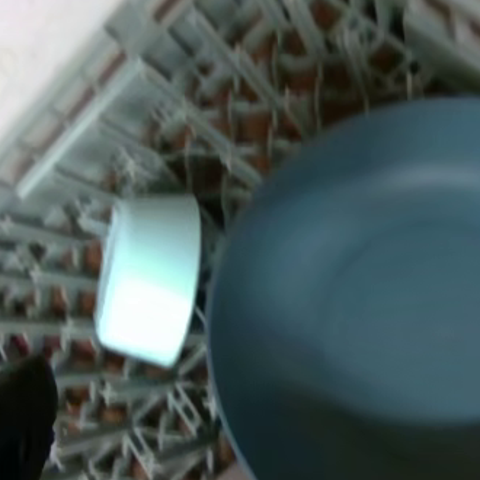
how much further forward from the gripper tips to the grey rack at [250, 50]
The grey rack: 0.365 m.
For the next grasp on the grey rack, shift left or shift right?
From what I can see, left.
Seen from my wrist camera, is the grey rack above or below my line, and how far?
I'd say 0.035 m up.
